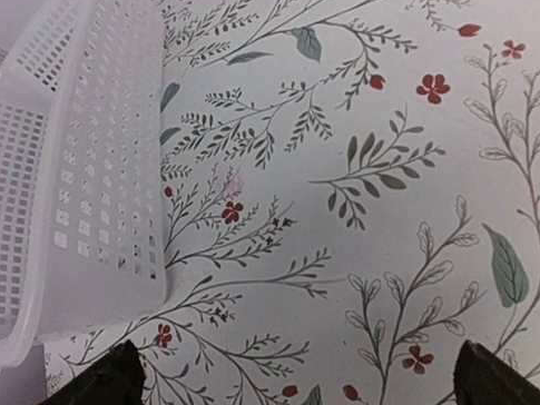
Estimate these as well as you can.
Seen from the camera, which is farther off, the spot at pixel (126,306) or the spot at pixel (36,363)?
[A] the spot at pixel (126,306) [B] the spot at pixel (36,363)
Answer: B
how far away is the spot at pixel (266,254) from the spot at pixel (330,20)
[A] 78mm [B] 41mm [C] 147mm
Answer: C
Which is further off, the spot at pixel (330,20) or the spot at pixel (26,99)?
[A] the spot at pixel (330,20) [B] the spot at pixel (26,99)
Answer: B
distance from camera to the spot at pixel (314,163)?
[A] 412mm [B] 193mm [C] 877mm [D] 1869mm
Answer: B
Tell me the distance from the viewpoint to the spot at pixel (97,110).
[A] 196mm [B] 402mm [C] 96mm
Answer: A
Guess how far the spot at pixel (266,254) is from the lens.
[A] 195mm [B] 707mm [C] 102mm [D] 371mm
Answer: A
